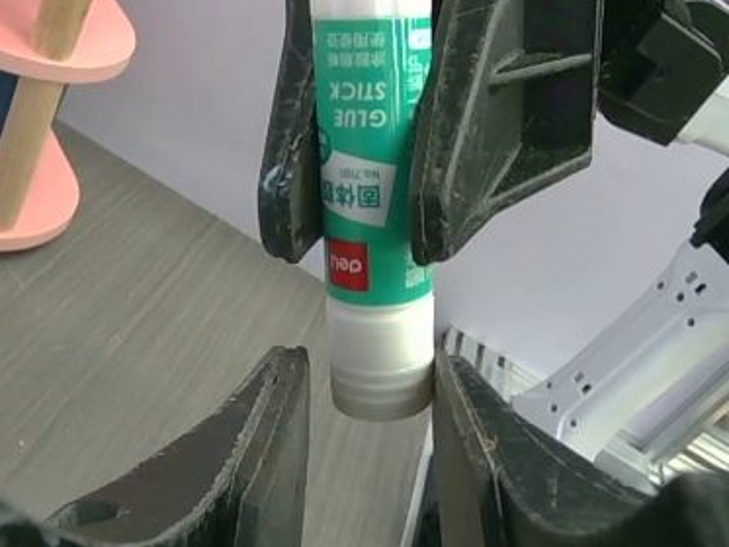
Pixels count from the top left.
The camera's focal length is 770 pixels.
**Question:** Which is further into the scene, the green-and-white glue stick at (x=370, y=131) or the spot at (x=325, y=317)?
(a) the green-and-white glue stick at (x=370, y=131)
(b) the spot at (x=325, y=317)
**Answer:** (b) the spot at (x=325, y=317)

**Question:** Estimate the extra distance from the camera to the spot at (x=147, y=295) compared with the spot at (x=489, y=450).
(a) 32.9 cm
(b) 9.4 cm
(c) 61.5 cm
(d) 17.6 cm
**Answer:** (c) 61.5 cm

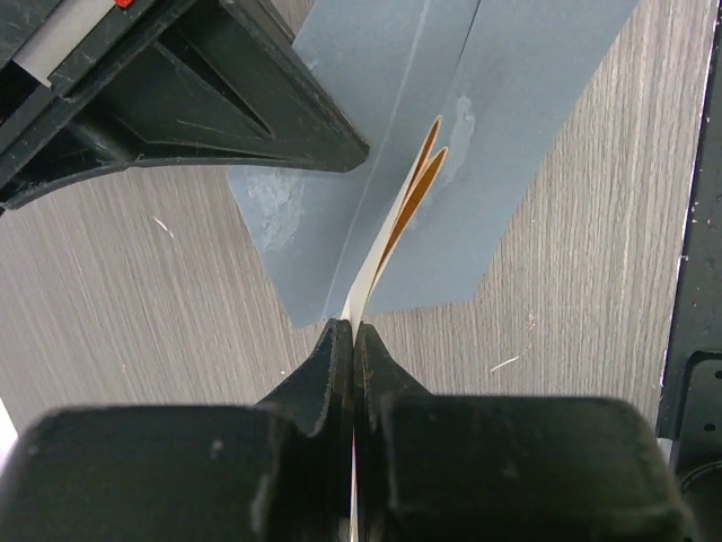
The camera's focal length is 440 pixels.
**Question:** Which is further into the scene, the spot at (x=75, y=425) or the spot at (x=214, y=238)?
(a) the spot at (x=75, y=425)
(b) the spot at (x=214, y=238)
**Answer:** (b) the spot at (x=214, y=238)

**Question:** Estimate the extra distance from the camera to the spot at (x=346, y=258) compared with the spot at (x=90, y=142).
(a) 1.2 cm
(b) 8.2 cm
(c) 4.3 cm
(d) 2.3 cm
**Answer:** (b) 8.2 cm

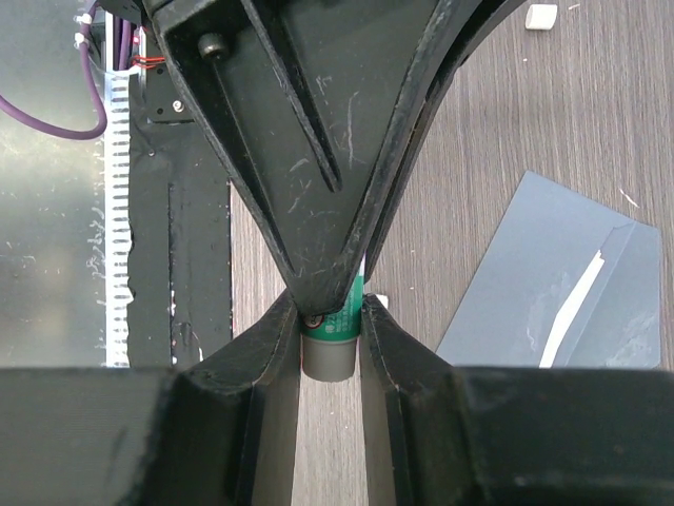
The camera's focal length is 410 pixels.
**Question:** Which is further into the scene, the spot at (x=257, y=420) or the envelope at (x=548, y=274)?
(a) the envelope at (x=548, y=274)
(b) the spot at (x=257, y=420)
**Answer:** (a) the envelope at (x=548, y=274)

